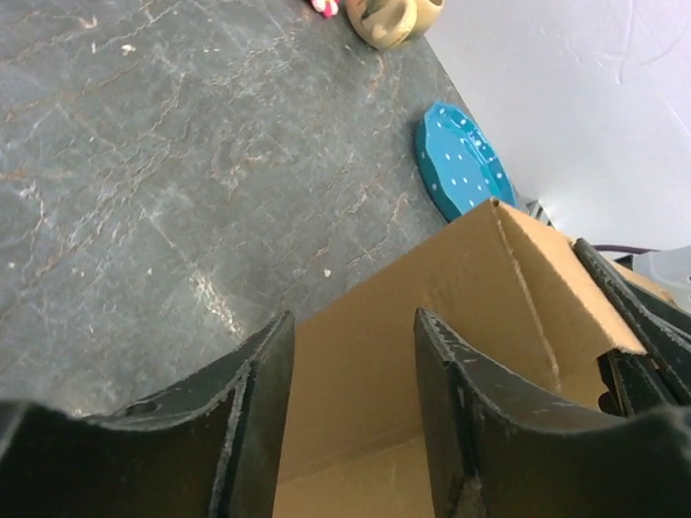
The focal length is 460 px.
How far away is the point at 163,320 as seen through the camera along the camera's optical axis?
0.828 ft

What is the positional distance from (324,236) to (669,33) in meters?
0.553

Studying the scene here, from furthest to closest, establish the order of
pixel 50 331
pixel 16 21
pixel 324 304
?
pixel 324 304 > pixel 16 21 > pixel 50 331

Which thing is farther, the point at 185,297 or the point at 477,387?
the point at 185,297

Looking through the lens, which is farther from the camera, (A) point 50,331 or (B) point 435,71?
(B) point 435,71

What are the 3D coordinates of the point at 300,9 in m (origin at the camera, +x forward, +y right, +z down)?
(0.465, -0.046, -0.253)

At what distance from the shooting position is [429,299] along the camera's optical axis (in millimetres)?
160

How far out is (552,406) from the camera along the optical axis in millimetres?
72

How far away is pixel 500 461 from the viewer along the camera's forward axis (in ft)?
0.193

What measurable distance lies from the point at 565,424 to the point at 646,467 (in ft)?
0.096

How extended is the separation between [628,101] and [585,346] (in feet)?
2.134

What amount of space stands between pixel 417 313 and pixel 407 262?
3.3 centimetres

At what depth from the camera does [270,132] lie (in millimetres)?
369

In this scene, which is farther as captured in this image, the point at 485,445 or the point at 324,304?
the point at 324,304

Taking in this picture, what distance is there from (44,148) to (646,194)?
0.750 metres

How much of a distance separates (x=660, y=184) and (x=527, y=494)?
2.498 feet

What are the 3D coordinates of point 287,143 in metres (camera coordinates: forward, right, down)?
(0.377, -0.047, -0.094)

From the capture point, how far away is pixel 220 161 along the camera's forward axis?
1.057 ft

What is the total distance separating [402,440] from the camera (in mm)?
153

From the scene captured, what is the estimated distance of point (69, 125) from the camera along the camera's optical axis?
0.257 meters

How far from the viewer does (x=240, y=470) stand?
8.4 centimetres

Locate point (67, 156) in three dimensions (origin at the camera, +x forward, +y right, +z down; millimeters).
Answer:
(249, -150, -55)

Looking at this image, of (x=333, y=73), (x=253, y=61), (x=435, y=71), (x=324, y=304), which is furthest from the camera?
(x=435, y=71)
